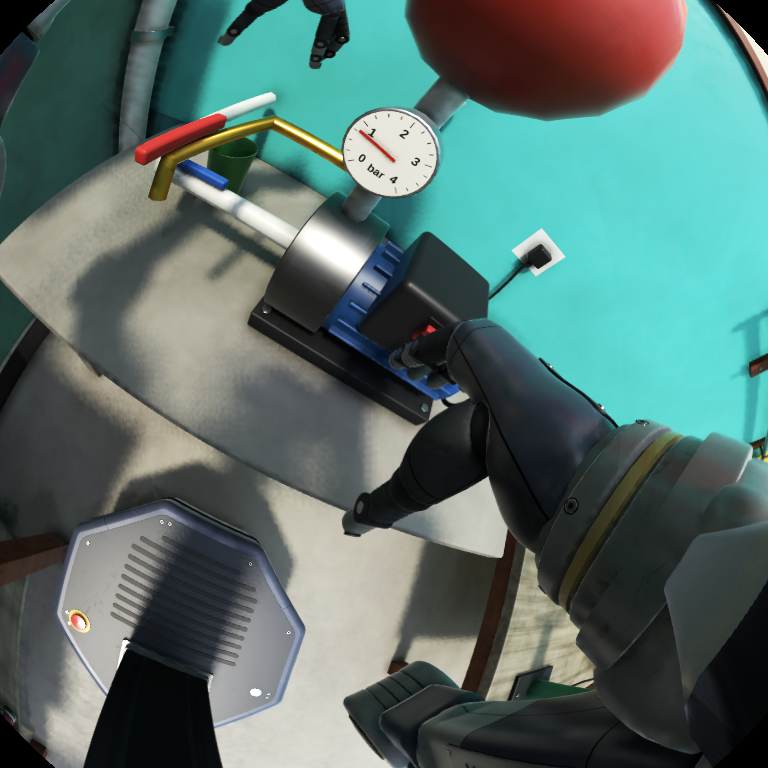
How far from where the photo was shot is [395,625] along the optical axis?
2.544 feet

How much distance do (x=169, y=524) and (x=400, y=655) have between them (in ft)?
2.817

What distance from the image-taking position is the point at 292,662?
40.8 centimetres

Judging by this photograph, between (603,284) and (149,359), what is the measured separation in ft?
2.535

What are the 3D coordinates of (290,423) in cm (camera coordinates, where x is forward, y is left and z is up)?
(34.9, 11.1, -4.7)

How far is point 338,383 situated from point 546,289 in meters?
0.475

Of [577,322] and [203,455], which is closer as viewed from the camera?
[577,322]

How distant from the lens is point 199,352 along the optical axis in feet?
1.027

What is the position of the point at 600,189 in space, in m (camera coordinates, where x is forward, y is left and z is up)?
(0.349, -0.367, 0.330)

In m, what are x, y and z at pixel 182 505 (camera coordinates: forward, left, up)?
(0.480, 0.400, -0.241)

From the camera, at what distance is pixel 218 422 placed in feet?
0.991

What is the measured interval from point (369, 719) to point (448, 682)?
0.071 m

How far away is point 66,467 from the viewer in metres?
0.448

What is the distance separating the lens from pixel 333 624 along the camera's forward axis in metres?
0.687

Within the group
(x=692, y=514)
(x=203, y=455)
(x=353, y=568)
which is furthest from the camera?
(x=353, y=568)

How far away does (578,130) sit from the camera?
286mm

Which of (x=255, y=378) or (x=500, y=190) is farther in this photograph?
(x=500, y=190)

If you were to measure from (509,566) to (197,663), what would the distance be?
75.9 cm

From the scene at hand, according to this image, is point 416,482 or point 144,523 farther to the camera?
point 144,523

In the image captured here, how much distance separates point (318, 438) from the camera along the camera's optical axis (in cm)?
36.2

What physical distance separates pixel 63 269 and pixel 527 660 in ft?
3.978

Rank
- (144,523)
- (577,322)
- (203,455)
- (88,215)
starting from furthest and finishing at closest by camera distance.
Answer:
(203,455) > (577,322) > (144,523) > (88,215)

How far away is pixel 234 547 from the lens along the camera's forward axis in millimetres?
454
